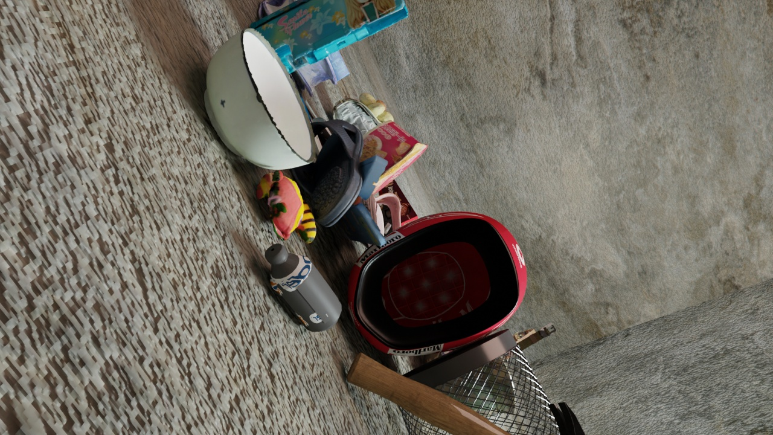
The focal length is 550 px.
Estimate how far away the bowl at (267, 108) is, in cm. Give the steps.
Edge pixels: (231, 37), (296, 168)
Physical span across the view ~ 15.7 cm
Apparent span = sqrt((296 - 231)**2 + (168 - 37)**2) = 146 px
Depth = focal length * physical span / apparent span = 550 * 15.7 / 146 = 59.1 cm
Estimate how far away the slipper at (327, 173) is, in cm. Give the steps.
Edge pixels: (328, 120), (328, 227)
Physical span across the view ~ 14.4 cm
Apparent span = 227 - 120 = 107 px
Depth = focal length * physical span / apparent span = 550 * 14.4 / 107 = 74.0 cm
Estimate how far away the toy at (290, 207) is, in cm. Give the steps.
Edge pixels: (271, 172), (308, 243)
Physical span across the view ~ 8.9 cm
Apparent span = sqrt((308 - 271)**2 + (243 - 172)**2) = 80 px
Depth = focal length * physical span / apparent span = 550 * 8.9 / 80 = 61.2 cm
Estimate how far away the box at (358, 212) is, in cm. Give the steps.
Edge pixels: (371, 156), (370, 245)
Physical span across the view ~ 12.4 cm
Apparent span = sqrt((371 - 370)**2 + (245 - 156)**2) = 89 px
Depth = focal length * physical span / apparent span = 550 * 12.4 / 89 = 76.6 cm
